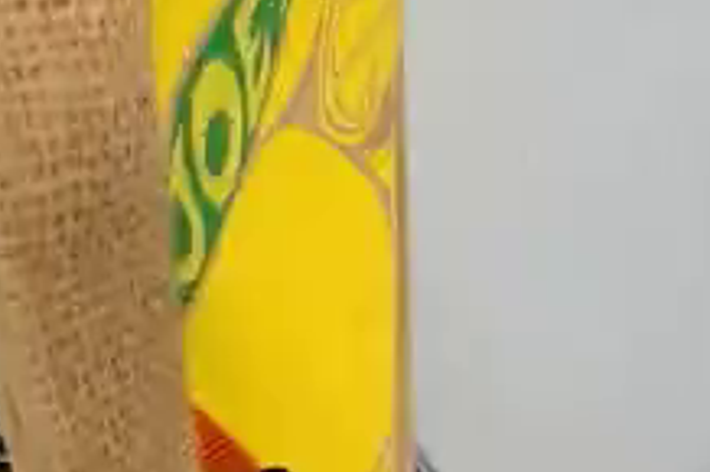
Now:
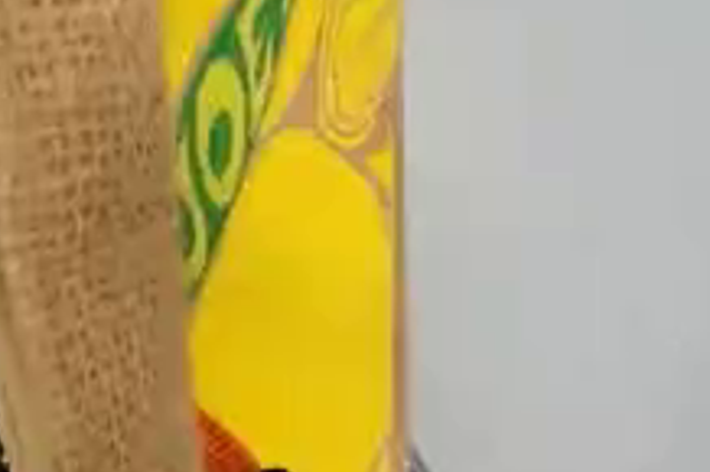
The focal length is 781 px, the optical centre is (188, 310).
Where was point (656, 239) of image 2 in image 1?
out of view
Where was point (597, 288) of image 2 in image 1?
out of view
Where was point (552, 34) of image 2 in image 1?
out of view
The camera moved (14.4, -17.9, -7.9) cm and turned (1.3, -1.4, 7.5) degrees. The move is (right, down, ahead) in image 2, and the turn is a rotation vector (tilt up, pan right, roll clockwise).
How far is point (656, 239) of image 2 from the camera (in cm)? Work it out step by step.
Same point in image 1: out of view, so can't triangulate
Depth ≈ 112.3 cm
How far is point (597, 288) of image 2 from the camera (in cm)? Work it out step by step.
Same point in image 1: out of view, so can't triangulate
Depth ≈ 114.6 cm
